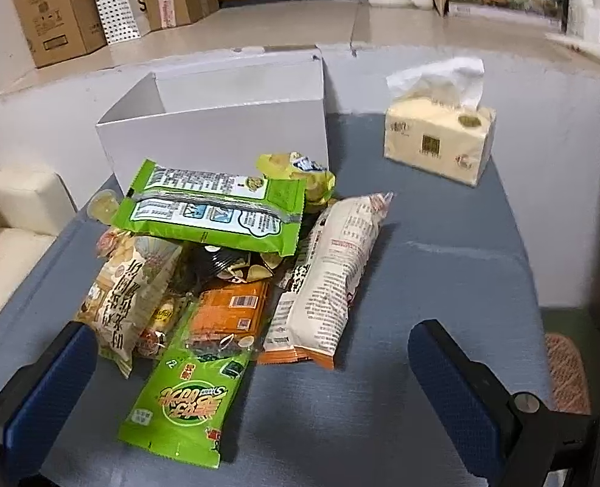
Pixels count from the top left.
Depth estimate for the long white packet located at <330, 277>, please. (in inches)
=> 10.9
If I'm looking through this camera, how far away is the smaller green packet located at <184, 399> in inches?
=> 9.9
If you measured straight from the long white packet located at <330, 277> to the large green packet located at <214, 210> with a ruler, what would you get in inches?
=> 4.1
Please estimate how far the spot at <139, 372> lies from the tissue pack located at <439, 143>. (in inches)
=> 16.1
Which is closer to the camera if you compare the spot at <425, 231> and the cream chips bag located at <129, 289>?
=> cream chips bag located at <129, 289>
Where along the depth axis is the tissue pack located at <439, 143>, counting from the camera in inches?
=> 16.7
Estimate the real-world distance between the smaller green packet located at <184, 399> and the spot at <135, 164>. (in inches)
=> 12.4
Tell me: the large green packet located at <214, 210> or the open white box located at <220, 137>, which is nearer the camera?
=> large green packet
